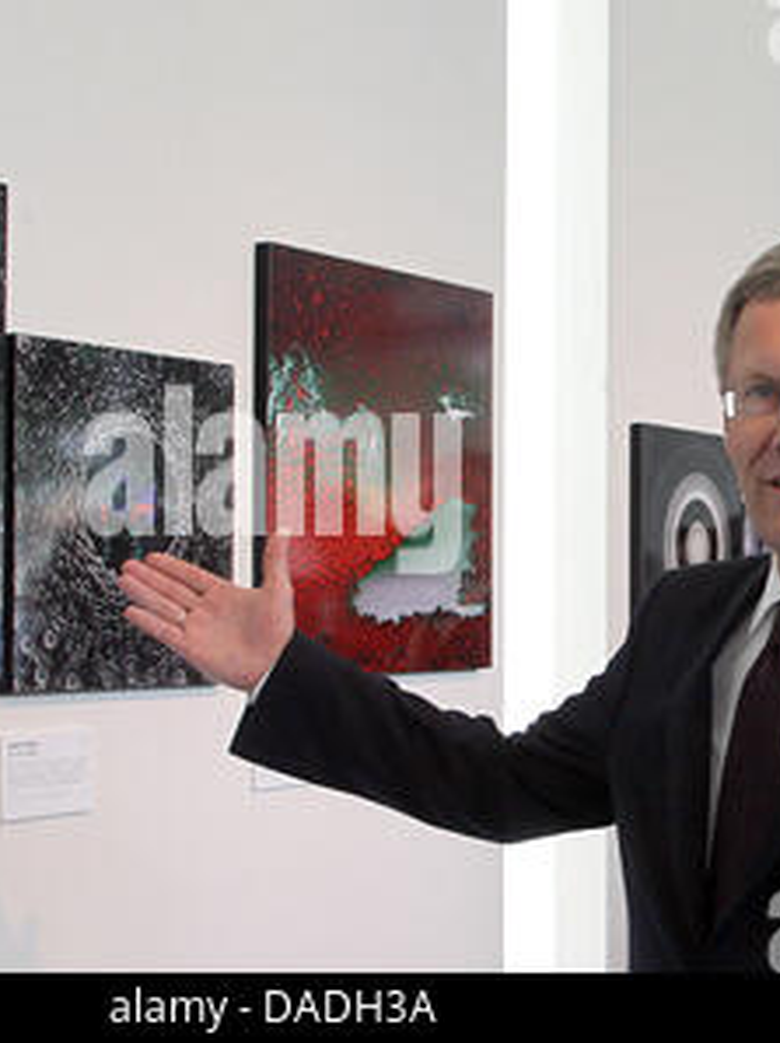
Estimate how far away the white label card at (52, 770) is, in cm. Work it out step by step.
Opposite edges: (0, 777), (94, 777)
Physical size ≈ 18.4 cm
Apparent size = 94 - 0 = 94 px
Focal length ≈ 1760 px
Depth = focal length · physical size / apparent size = 1760 · 18.4 / 94 = 344.5 cm
